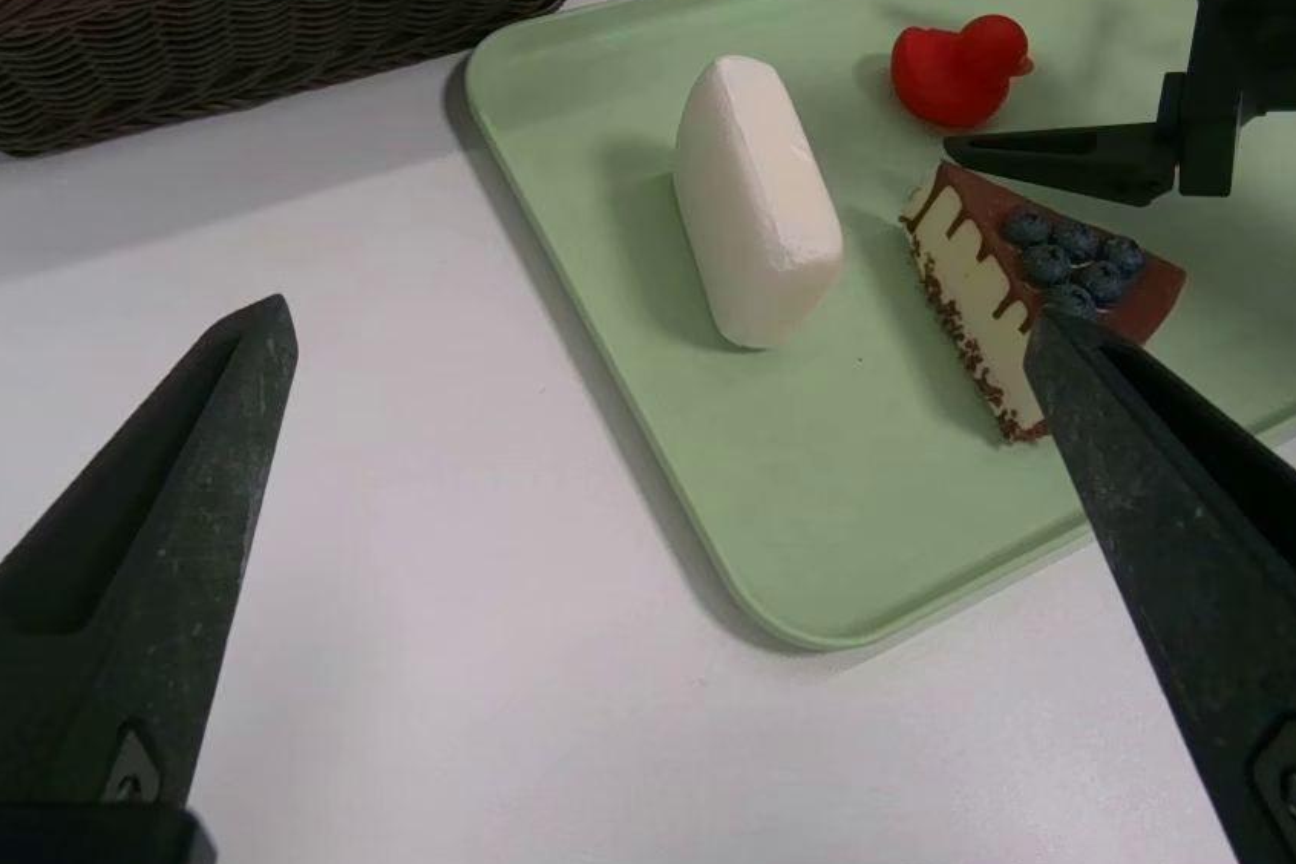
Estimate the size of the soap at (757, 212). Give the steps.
Physical size ≈ 9.4 cm
Endpoints: (712, 63), (794, 333)
Apparent size = √((794 - 712)² + (333 - 63)²) = 282 px
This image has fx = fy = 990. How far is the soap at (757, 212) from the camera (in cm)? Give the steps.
Distance = focal length · physical size / apparent size = 990 · 9.4 / 282 = 33.0 cm
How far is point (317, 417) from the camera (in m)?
0.317
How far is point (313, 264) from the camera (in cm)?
34.5
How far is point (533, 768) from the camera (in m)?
0.272
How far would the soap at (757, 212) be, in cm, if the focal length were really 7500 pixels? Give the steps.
Distance = focal length · physical size / apparent size = 7500 · 9.4 / 282 = 250.0 cm
